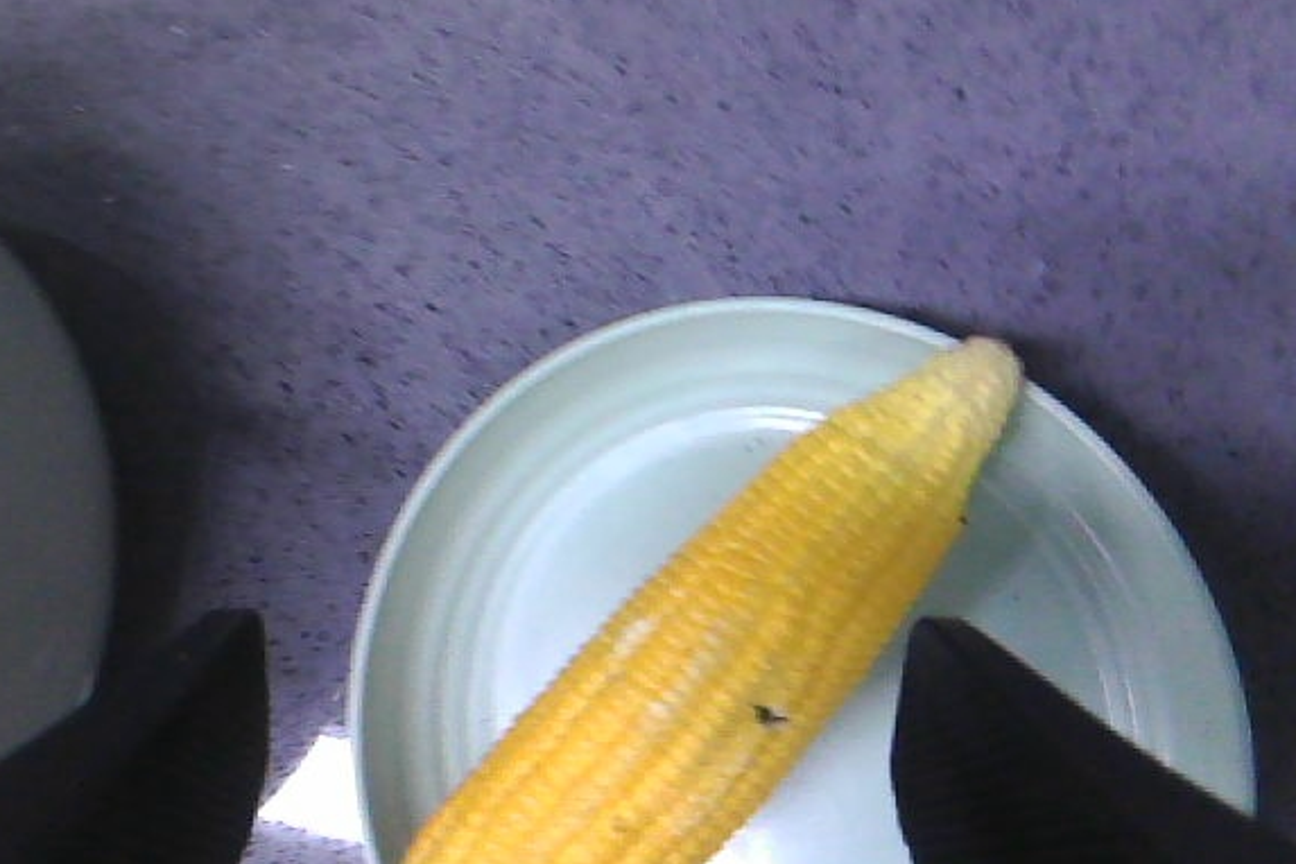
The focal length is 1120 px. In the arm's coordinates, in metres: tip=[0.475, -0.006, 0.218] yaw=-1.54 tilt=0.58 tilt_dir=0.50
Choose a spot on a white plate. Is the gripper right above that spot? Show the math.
White plate: pixel (618, 442)
Where the gripper would land: (734, 641)
Gap right in the image ≈ -0.035 m
Gap up in the image ≈ 0.045 m
Image right, in the arm's axes = (cos(yaw), sin(yaw)) = (cos(-1.54), sin(-1.54)) = (0.031, -1.000)
Image up, in the arm's axes = (-sin(yaw), cos(yaw)) = (1.000, 0.031)
Move = gap right × image right + gap up × image up = -0.035 × (0.031, -1.000) + 0.045 × (1.000, 0.031) = (0.044, 0.036) m
Goal = tip + move = (0.475, -0.006) + (0.044, 0.036) = (0.519, 0.030) m
Distance to move = √(0.044² + 0.036²) = 0.057 m
Lined up (within 0.02 m)? 0.057 ≥ 0.02, so no
